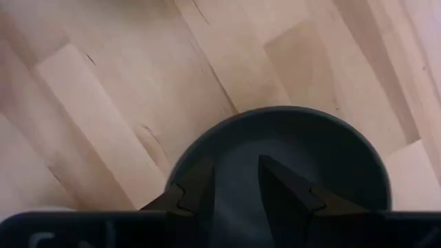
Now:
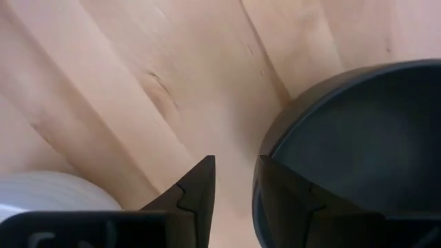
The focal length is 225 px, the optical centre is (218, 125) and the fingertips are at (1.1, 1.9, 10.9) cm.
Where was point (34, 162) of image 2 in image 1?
[44, 195]
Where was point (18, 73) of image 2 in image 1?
[42, 126]
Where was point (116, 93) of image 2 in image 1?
[116, 141]
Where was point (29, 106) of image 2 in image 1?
[48, 152]
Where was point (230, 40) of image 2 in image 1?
[207, 102]
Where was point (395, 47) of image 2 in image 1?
[341, 107]
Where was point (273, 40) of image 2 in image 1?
[242, 101]
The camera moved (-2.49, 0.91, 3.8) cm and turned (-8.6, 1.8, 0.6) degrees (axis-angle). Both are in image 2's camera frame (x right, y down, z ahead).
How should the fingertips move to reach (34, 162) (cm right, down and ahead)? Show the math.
Match in image 1: (44, 195)
Lens distortion: small
Corrected for the turn = (44, 195) rotated by (8.6, -1.8, -0.6) degrees = (39, 162)
Disparity in x = 39 − 34 = 5 px, too small to triangulate
Depth by eye ≈ 18.6 cm
Right of the camera ≈ -15.5 cm
Down from the camera ≈ 3.1 cm
Offset = (right, down, depth) − fingertips = (-15.5, 3.1, 18.6) − (1.1, 1.9, 10.9) = (-16.6, 1.2, 7.7) cm
Between the fingers? no
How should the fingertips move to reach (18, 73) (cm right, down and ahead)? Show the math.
Match in image 1: (42, 126)
Lens distortion: small, but there's too little parallax to triangulate reliably
Depth by eye ≈ 16.0 cm
Right of the camera ≈ -14.4 cm
Down from the camera ≈ -3.8 cm
Offset = (right, down, depth) − fingertips = (-14.4, -3.8, 16.0) − (1.1, 1.9, 10.9) = (-15.5, -5.7, 5.1) cm
Between the fingers? no
